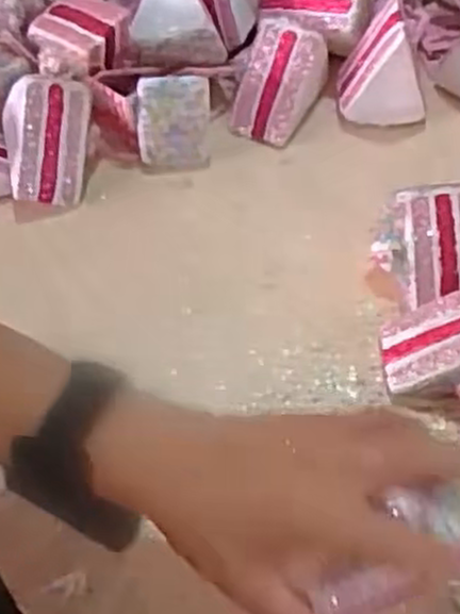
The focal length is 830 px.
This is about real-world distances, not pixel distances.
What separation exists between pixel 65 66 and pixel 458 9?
0.358 metres

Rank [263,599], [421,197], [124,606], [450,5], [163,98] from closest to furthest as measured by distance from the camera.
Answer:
1. [263,599]
2. [124,606]
3. [421,197]
4. [163,98]
5. [450,5]

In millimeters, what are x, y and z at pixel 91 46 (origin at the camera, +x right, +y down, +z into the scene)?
(-104, -196, 612)

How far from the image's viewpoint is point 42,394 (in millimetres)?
389

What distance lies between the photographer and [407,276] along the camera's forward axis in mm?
554

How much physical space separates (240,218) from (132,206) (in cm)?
8.5

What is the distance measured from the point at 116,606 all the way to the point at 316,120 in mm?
404

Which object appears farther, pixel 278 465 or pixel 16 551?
pixel 16 551

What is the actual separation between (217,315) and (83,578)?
0.194 m

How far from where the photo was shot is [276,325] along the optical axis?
566 millimetres

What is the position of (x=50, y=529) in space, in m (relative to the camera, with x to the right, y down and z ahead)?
(-0.102, 0.126, 0.480)

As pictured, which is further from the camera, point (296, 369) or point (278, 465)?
point (296, 369)

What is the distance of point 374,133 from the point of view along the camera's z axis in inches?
26.56

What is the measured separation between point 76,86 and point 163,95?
2.72 inches

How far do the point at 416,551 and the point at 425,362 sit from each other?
0.162m

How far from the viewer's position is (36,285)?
0.592 metres

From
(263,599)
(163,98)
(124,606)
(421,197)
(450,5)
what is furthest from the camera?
(450,5)

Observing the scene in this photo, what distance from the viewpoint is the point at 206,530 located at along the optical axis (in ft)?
1.240

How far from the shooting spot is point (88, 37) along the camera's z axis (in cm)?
61.0

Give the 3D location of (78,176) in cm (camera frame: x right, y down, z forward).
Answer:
(-11.7, -10.1, 63.3)

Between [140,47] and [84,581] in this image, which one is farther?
[140,47]

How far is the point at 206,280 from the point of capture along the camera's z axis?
0.592 meters

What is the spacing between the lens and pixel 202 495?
1.245 feet
